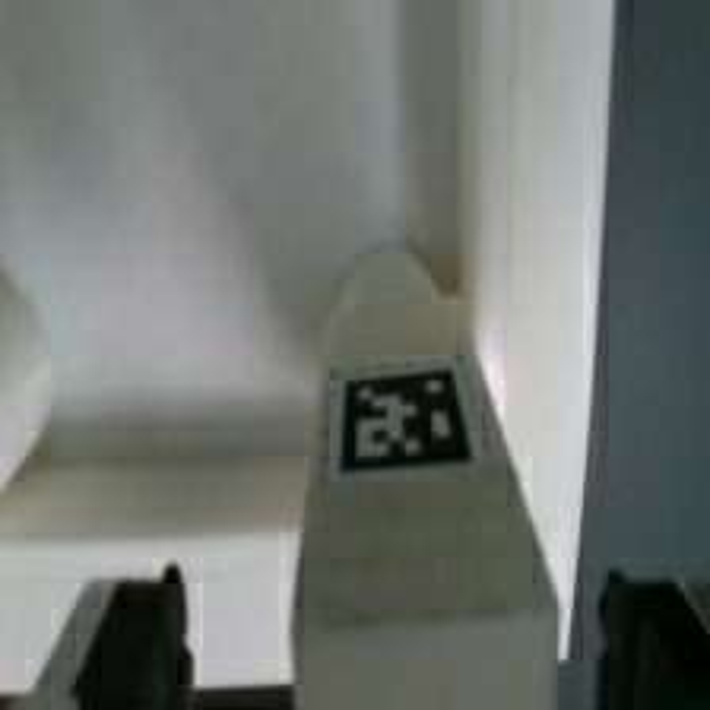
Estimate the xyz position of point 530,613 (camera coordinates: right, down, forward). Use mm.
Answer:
(20, 17, 58)

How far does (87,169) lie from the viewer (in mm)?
139

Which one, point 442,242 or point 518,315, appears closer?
point 518,315

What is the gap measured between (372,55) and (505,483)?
0.084 metres

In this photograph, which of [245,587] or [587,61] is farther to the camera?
[245,587]

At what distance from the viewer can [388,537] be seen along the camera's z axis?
6.9cm

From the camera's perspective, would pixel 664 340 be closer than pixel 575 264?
No

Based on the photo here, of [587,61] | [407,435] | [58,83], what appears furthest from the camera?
[58,83]

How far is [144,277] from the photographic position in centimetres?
14.5

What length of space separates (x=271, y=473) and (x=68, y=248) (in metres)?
0.068

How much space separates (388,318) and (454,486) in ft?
0.147

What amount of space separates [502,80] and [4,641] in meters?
0.156

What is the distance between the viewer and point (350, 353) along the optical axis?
10.7 centimetres

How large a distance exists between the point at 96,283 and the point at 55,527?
40 mm

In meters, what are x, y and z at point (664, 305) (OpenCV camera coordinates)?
(0.090, -0.007, 0.149)

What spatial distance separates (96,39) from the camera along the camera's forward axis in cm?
13.2

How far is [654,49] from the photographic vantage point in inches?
5.33

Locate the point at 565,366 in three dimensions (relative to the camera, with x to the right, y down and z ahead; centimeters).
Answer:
(5.0, 0.2, 12.1)

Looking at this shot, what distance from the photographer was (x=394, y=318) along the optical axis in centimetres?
11.4

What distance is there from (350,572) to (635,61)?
12.0cm

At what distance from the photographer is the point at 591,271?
0.117 metres

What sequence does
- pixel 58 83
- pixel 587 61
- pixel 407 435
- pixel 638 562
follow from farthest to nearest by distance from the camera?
pixel 638 562 > pixel 58 83 > pixel 587 61 > pixel 407 435

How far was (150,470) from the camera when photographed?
6.07 inches
